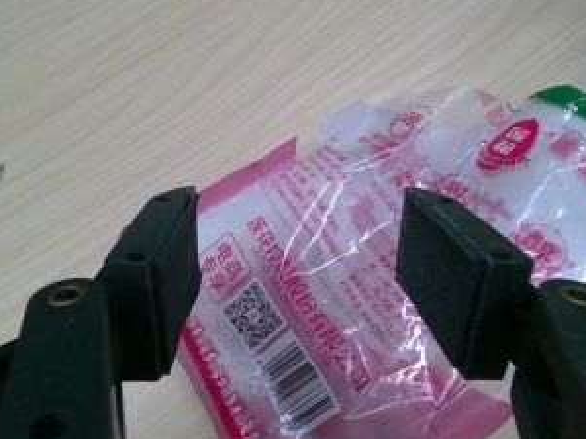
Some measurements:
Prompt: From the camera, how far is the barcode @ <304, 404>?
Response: 16.4 centimeters

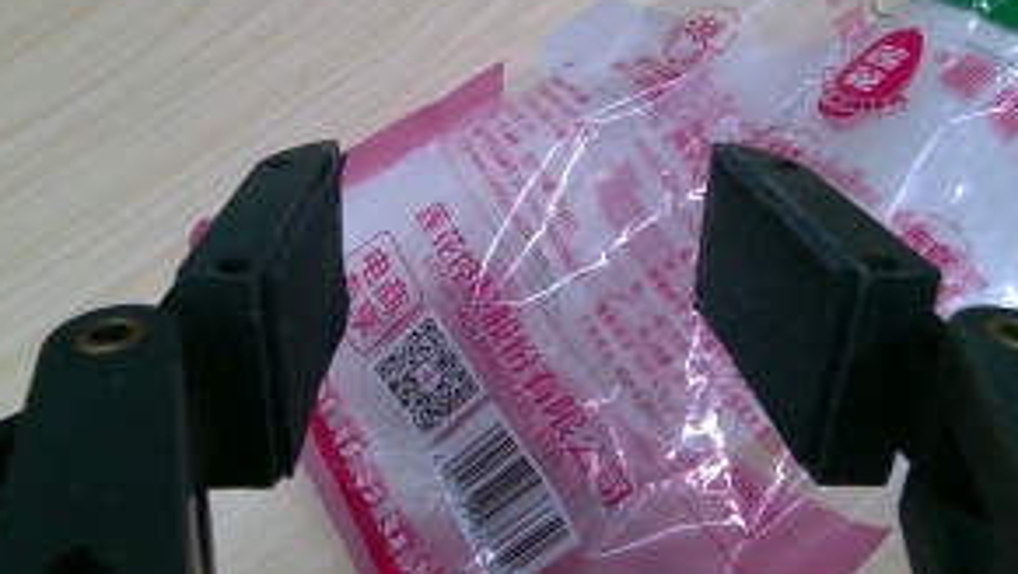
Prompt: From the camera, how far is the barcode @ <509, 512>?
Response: 16.9 centimeters

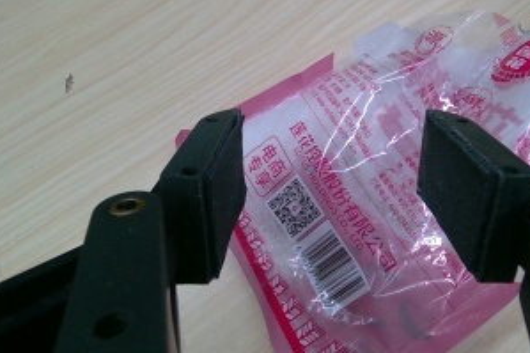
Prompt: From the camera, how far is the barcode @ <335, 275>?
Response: 17.1 centimeters

